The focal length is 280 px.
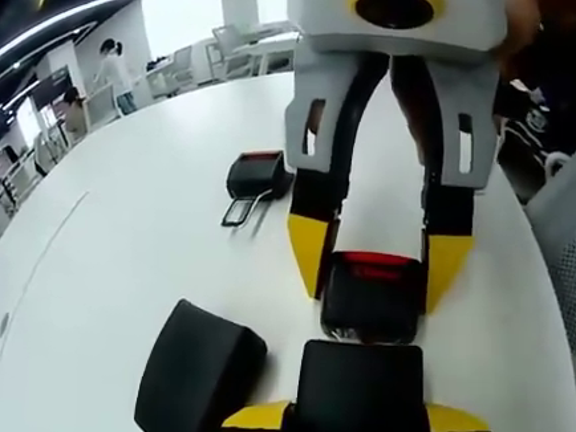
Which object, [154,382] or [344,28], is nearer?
[344,28]

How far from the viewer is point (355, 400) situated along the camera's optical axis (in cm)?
8.6

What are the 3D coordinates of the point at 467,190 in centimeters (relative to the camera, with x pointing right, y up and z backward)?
(8.1, 1.5, -11.1)

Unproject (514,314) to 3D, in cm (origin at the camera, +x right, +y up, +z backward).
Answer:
(14.0, -5.7, -12.6)

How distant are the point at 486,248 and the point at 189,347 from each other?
206 mm

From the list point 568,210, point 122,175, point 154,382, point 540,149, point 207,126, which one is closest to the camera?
point 154,382

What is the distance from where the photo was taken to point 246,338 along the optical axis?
130 mm

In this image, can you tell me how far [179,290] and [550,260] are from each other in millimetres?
296

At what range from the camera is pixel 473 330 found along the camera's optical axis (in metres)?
0.128

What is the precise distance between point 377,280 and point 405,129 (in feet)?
0.813

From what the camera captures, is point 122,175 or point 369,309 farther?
point 122,175

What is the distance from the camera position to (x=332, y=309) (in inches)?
5.25

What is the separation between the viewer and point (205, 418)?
10.4 centimetres

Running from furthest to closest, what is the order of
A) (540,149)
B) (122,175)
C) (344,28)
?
(540,149) > (122,175) > (344,28)

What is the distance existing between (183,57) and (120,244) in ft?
12.009

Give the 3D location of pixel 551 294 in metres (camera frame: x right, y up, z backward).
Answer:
(0.181, -0.047, -0.126)

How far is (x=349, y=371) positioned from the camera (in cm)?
9.5

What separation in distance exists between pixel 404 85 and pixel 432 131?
34mm

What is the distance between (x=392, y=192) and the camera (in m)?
0.228

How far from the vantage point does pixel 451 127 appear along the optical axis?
10.7 centimetres

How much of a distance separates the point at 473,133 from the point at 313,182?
8.0cm

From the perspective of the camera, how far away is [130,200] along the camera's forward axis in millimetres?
312

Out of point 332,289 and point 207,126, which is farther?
point 207,126
